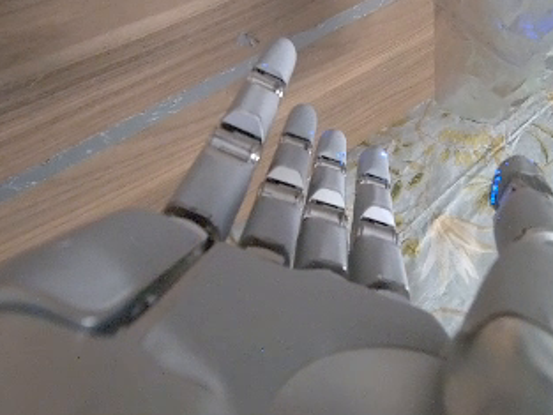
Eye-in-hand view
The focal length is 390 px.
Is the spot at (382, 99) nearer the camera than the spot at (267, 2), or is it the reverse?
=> the spot at (267, 2)
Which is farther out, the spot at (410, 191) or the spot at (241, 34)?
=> the spot at (410, 191)
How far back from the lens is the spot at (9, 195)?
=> ~0.366 metres
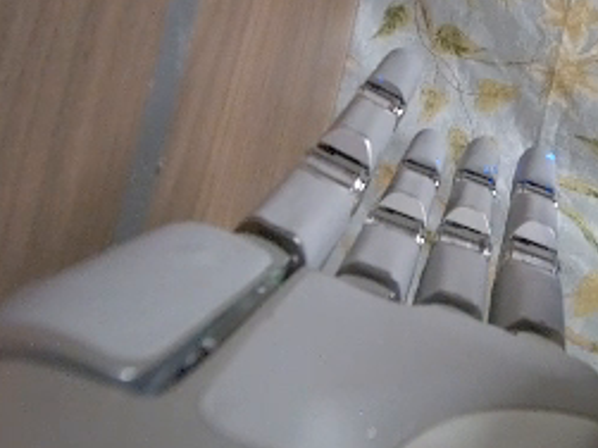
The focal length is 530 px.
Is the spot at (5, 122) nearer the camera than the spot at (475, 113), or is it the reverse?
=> the spot at (5, 122)
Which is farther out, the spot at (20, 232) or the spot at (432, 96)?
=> the spot at (432, 96)
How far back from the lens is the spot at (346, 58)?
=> ~0.445 metres
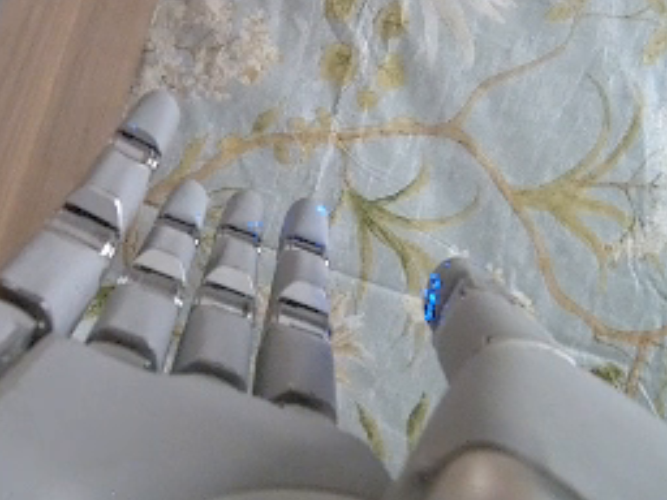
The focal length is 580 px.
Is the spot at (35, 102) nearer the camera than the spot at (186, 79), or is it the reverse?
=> the spot at (35, 102)
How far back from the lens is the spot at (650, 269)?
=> ~0.522 metres
